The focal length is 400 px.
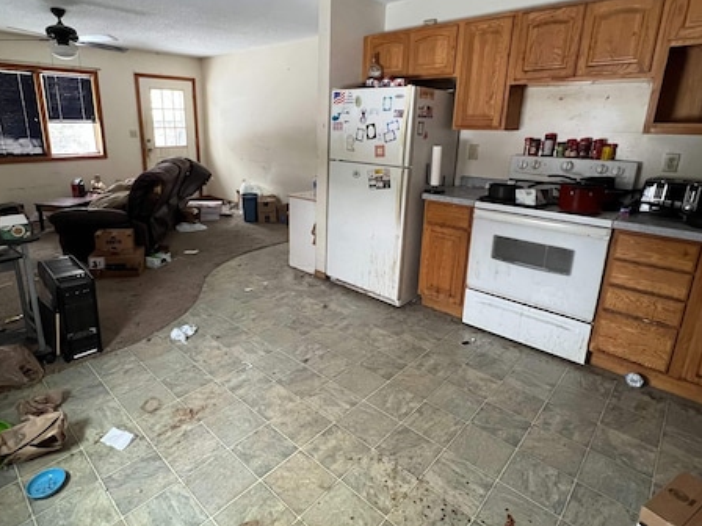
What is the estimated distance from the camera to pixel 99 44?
167 inches

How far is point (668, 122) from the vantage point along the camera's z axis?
247 cm

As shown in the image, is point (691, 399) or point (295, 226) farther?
point (295, 226)

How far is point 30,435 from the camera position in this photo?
1.70 metres

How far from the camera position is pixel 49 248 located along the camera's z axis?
415cm

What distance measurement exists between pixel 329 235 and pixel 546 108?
1929 millimetres

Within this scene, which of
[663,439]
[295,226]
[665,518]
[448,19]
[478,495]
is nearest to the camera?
[665,518]

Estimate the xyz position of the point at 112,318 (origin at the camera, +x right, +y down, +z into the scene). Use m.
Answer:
(-1.78, 0.40, 2.84)

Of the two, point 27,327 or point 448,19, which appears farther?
point 448,19

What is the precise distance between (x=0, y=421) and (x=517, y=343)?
2957mm

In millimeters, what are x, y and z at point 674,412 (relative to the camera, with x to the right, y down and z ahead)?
(1654, 751, 2319)

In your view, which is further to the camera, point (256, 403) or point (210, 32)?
point (210, 32)

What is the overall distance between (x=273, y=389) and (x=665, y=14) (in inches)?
115

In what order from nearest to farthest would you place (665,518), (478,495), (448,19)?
(665,518)
(478,495)
(448,19)

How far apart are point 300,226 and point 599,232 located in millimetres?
2393

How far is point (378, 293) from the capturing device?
337cm

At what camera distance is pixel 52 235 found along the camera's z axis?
14.9 ft

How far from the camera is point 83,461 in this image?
1708 mm

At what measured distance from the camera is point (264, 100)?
5619 millimetres

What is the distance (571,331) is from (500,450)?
3.38ft

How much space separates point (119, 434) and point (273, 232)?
3562 millimetres

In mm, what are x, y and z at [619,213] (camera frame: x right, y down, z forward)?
(1565, -311, 2486)

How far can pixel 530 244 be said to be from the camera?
2.64m
